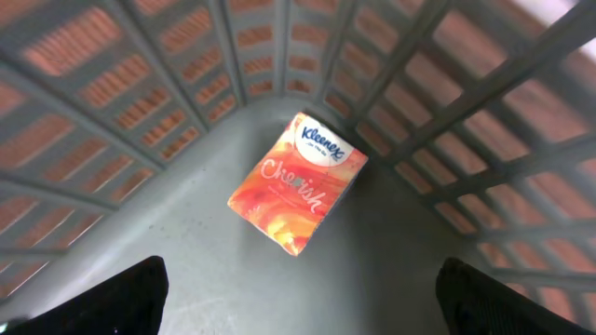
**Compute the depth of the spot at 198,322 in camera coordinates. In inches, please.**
It's 7.2 inches away.

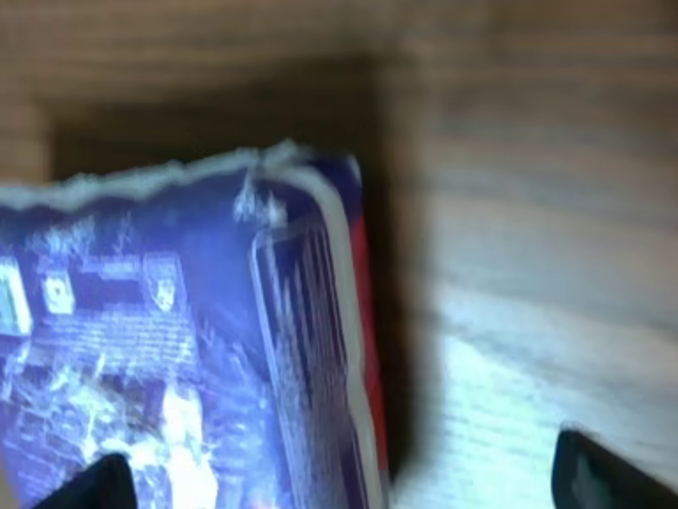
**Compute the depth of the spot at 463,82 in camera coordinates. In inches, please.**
It's 5.5 inches away.

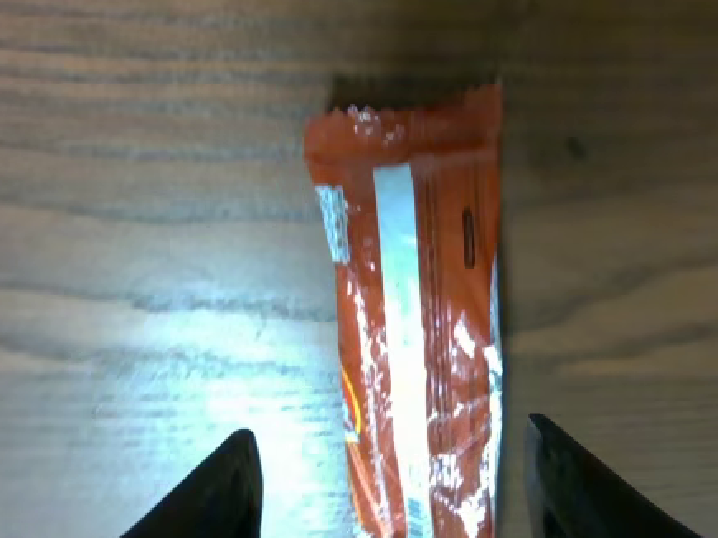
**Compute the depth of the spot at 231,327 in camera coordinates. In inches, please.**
It's 6.3 inches away.

